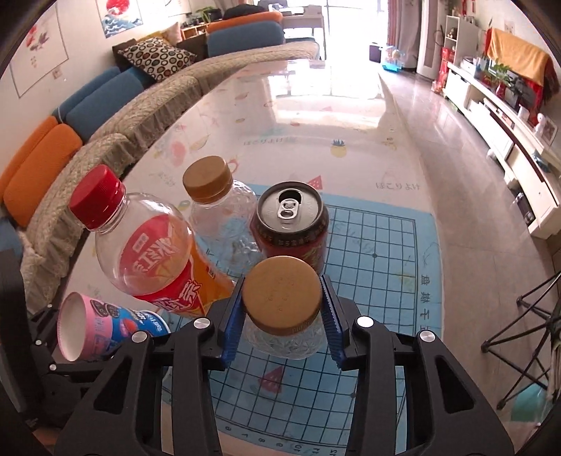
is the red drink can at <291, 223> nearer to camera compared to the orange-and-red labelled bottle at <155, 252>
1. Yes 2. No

2. No

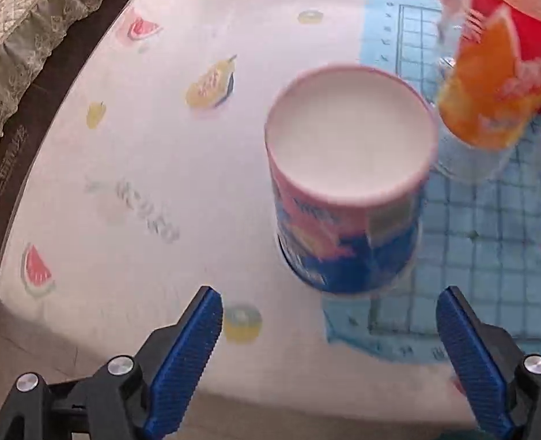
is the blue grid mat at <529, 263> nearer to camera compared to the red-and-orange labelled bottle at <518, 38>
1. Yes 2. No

2. No

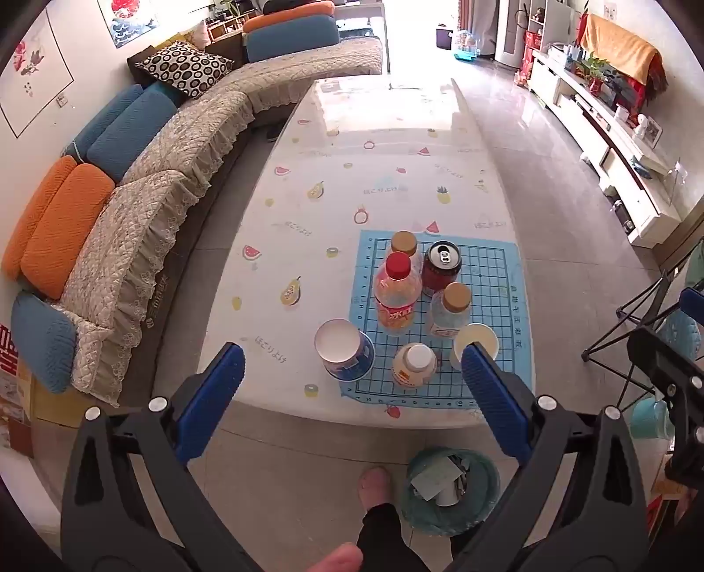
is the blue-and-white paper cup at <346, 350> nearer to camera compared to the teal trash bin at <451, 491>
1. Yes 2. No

1. Yes

